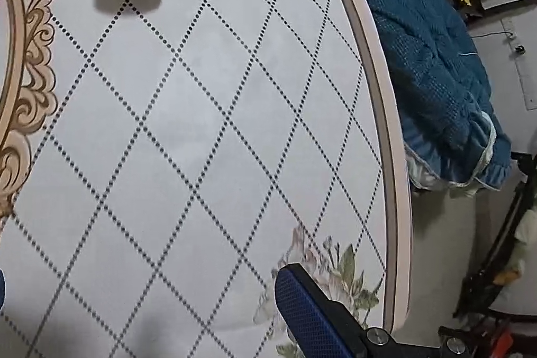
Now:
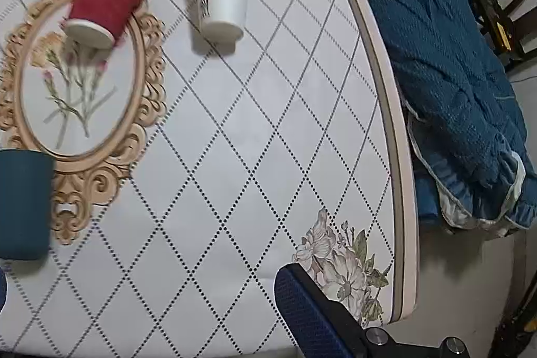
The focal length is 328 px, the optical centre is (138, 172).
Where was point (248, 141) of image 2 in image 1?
[187, 139]
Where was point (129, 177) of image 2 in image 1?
[11, 213]
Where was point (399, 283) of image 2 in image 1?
[391, 298]
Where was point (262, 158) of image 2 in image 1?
[210, 163]
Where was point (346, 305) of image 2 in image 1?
hidden
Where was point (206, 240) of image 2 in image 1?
[134, 294]
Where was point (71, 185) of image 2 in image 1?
out of view
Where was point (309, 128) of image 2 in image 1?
[276, 112]
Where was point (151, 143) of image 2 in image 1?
[38, 159]
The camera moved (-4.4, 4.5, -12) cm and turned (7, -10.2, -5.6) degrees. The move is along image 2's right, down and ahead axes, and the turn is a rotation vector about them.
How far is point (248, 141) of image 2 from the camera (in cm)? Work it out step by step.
Same point in image 1: (187, 139)
Lens distortion: too large to triangulate
Depth by eye ≈ 34.7 cm
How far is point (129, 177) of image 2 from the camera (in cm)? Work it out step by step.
Same point in image 1: (11, 213)
Lens distortion: too large to triangulate
Depth by eye ≈ 34.7 cm
